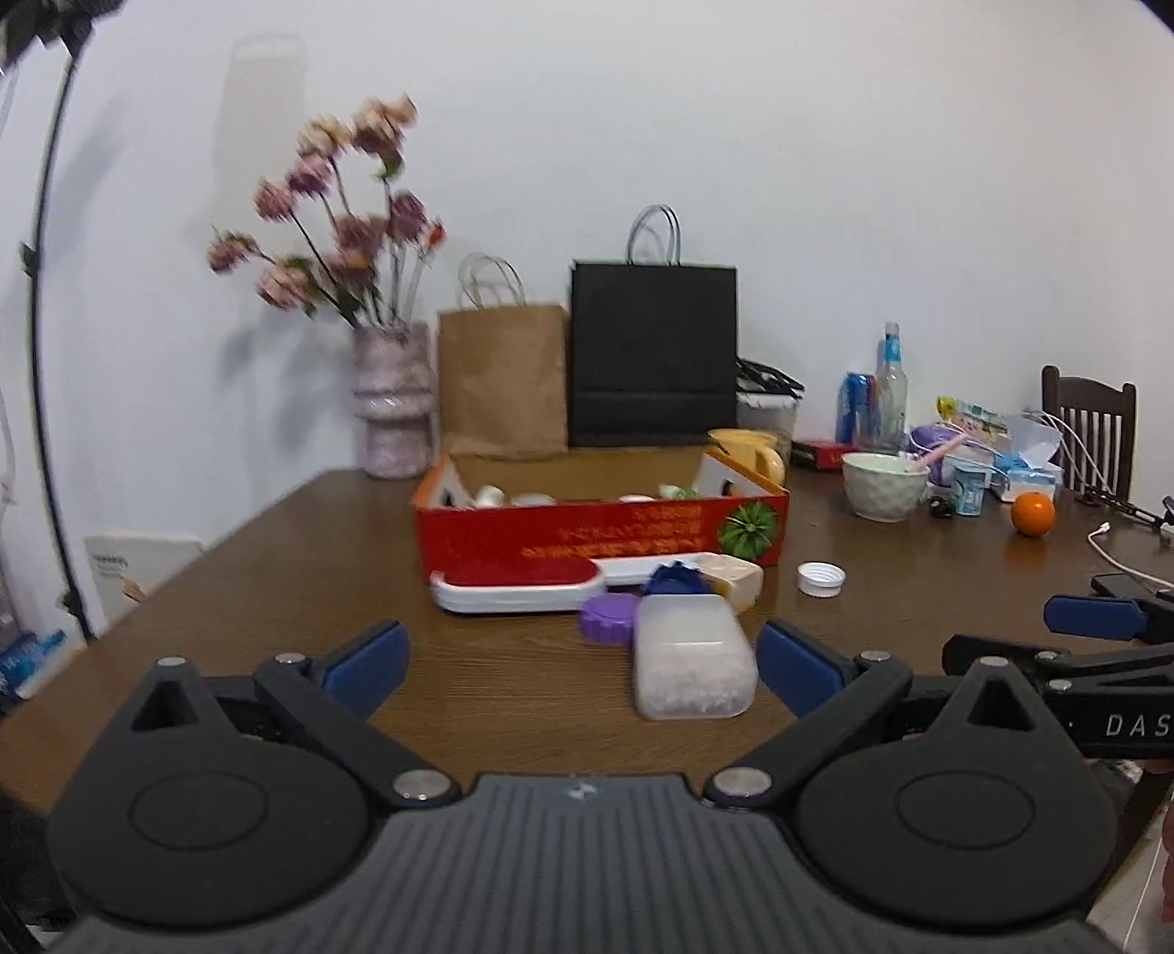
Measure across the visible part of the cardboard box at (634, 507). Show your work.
Actual size ≈ 32.7 cm
Opposite edges: (415, 516), (788, 502)
Apparent size = sqrt((788 - 415)^2 + (516 - 502)^2) = 373 px
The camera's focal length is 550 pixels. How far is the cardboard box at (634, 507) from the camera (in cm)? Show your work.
Distance = focal length * actual size / apparent size = 550 * 32.7 / 373 = 48.2 cm
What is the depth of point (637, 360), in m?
0.80
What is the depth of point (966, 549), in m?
0.51
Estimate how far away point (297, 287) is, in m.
0.66
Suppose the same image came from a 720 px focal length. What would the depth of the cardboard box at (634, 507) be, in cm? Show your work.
Distance = focal length * actual size / apparent size = 720 * 32.7 / 373 = 63.1 cm
